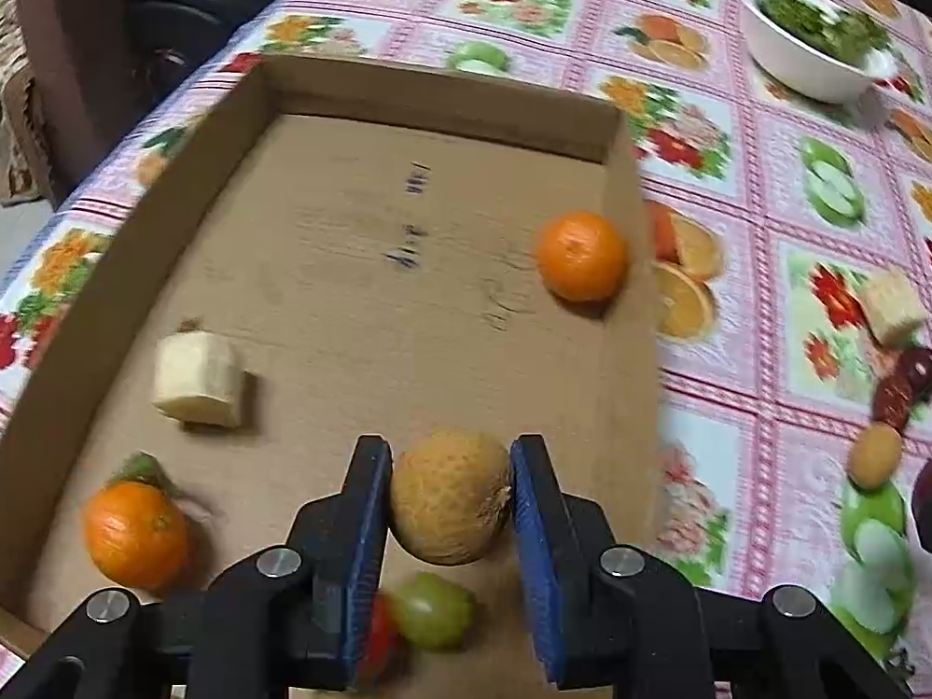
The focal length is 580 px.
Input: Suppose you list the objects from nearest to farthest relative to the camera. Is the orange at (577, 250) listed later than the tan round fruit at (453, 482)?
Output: Yes.
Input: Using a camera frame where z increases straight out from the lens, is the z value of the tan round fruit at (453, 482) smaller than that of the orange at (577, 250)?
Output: Yes.
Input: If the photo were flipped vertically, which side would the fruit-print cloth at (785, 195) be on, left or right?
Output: Right.
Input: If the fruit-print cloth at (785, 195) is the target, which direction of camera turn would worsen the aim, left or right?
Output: Left.
